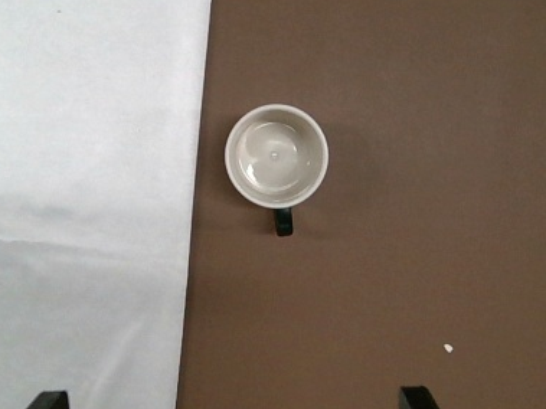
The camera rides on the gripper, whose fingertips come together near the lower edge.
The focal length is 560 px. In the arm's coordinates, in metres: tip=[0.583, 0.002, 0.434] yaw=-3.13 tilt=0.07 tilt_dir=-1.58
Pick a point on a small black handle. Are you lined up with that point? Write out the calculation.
Small black handle: at (280, 213)
Going straight down, the gripper lands at: (258, 229)
Error right in the picture ≈ 0.022 m
Error up in the picture ≈ 0.019 m
Picture right, in the arm's axes = (cos(yaw), sin(yaw)) = (cos(-3.13), sin(-3.13)) = (-1.000, -0.012)
Picture up, in the arm's axes = (-sin(yaw), cos(yaw)) = (0.012, -1.000)
Move = error right · picture right + error up · picture up = 0.022 · (-1.000, -0.012) + 0.019 · (0.012, -1.000) = (-0.022, -0.019) m
Goal = tip + move = (0.583, 0.002) + (-0.022, -0.019) = (0.561, -0.017) m
Length of the move = √((-0.022)² + (-0.019)²) = 0.029 m
Lined up (within 0.02 m)? 0.029 ≥ 0.02, so no
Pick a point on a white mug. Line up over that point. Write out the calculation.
White mug: at (277, 154)
Going straight down, the gripper lands at: (258, 229)
Error right in the picture ≈ 0.021 m
Error up in the picture ≈ 0.080 m
Picture right, in the arm's axes = (cos(yaw), sin(yaw)) = (cos(-3.13), sin(-3.13)) = (-1.000, -0.012)
Picture up, in the arm's axes = (-sin(yaw), cos(yaw)) = (0.012, -1.000)
Move = error right · picture right + error up · picture up = 0.021 · (-1.000, -0.012) + 0.080 · (0.012, -1.000) = (-0.020, -0.080) m
Goal = tip + move = (0.583, 0.002) + (-0.020, -0.080) = (0.563, -0.078) m
Length of the move = √((-0.020)² + (-0.080)²) = 0.082 m
Lined up already (within 0.02 m)? 0.082 ≥ 0.02, so no
